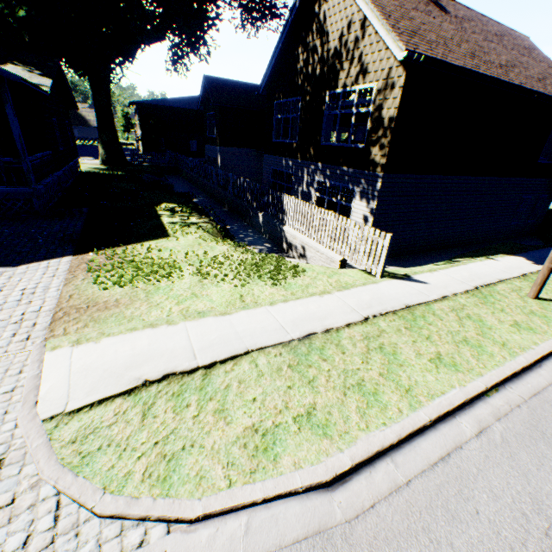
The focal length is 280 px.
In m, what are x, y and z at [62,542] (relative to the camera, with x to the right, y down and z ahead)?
(-1.82, 2.28, 2.36)

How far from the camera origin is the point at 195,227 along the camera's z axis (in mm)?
10984

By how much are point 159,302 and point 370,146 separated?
924cm

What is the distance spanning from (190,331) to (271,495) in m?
2.89

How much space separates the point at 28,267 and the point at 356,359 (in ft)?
26.1

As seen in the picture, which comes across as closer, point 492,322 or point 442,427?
point 442,427

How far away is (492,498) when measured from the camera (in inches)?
116

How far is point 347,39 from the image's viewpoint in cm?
1059

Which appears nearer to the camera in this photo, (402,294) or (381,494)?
(381,494)

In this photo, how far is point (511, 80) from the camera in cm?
1092

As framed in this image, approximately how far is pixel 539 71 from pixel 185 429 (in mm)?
21596

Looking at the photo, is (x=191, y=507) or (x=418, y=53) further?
(x=418, y=53)

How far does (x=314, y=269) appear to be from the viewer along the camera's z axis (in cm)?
830

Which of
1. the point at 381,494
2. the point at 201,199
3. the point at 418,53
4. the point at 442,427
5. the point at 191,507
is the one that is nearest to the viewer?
the point at 191,507

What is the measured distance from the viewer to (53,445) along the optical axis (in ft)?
9.83

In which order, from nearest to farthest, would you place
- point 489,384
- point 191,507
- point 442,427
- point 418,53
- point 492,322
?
point 191,507 < point 442,427 < point 489,384 < point 492,322 < point 418,53

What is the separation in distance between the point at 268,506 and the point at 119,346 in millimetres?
3217

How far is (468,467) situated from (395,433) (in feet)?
2.78

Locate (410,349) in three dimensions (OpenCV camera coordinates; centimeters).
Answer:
(238, 131, 490)

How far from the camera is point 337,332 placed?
205 inches

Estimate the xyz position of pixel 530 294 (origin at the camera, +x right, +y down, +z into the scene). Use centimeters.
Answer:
(655, 48, 709)

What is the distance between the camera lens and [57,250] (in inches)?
311

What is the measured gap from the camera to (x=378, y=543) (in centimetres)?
254
